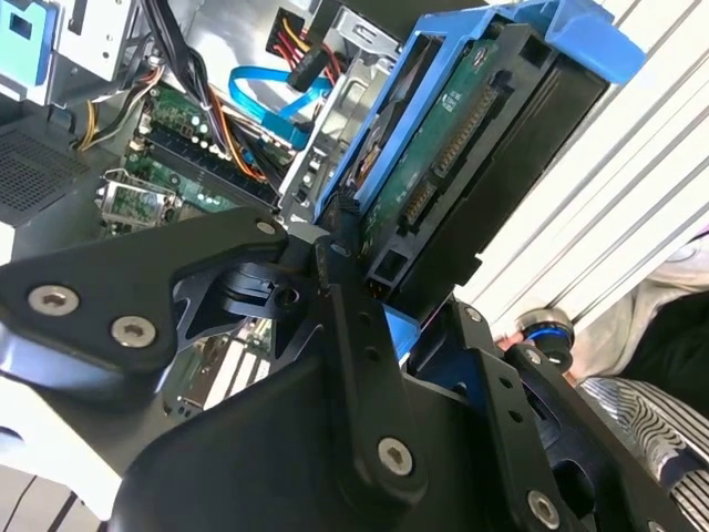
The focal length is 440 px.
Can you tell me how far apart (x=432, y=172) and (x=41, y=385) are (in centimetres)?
9.1

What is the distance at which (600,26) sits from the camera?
87 mm

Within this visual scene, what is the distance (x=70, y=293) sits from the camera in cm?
7.0

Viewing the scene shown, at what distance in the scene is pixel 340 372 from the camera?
7.7cm

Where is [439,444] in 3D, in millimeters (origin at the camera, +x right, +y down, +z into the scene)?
(16, 34, 80)

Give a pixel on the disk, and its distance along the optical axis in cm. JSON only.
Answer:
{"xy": [443, 155], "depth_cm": 10.9}

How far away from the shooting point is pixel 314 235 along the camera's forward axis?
0.130 meters

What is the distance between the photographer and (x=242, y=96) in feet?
0.756

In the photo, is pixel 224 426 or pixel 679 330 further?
pixel 679 330

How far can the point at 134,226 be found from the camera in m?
0.473

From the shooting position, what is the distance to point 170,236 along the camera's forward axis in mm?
93

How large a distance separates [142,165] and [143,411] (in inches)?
16.72

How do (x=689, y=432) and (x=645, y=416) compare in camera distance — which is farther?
(x=645, y=416)

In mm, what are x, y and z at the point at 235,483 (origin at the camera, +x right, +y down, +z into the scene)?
(-16, 30, 59)

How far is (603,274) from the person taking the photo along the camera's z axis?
18.95 inches

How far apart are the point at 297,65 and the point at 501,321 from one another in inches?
16.19

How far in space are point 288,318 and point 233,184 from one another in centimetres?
33.9

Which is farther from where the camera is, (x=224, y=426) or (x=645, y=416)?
(x=645, y=416)
